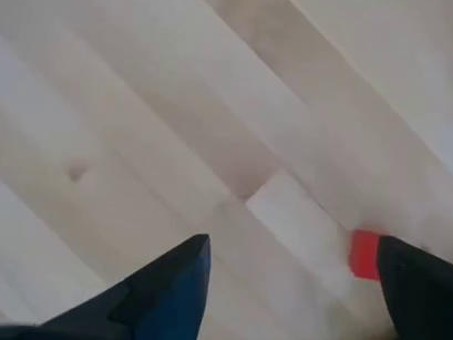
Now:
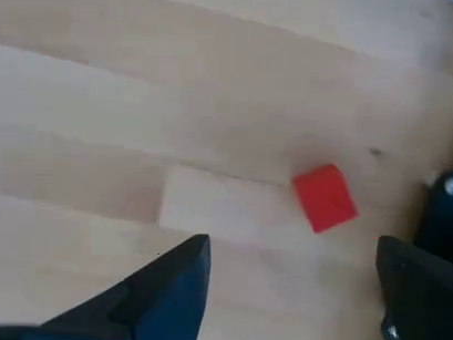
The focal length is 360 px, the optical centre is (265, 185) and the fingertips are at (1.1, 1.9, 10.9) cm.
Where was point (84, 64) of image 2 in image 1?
[271, 69]
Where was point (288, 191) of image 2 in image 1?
[346, 235]
